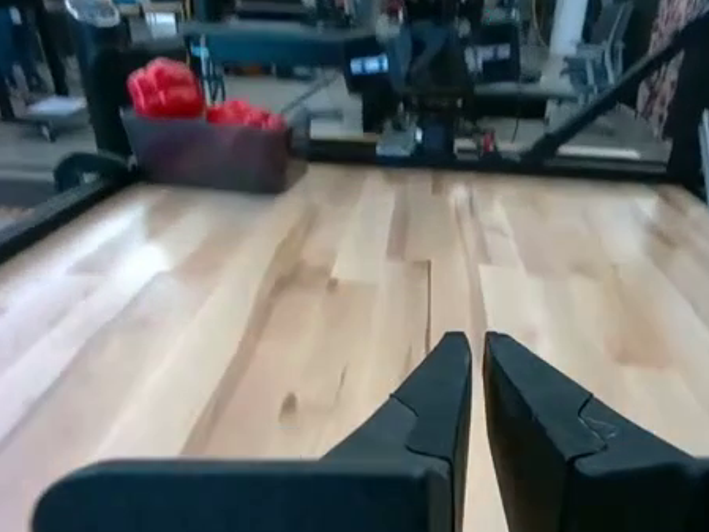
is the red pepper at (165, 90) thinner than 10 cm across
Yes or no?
yes
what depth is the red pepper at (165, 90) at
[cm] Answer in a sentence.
That's 56.2 cm.
